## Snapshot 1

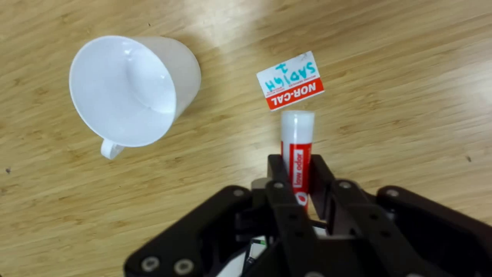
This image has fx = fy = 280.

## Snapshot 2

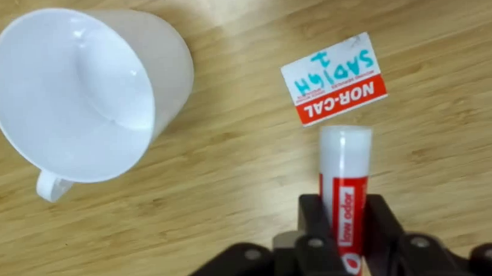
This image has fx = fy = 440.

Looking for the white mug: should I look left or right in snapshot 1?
Left
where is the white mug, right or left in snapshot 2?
Left
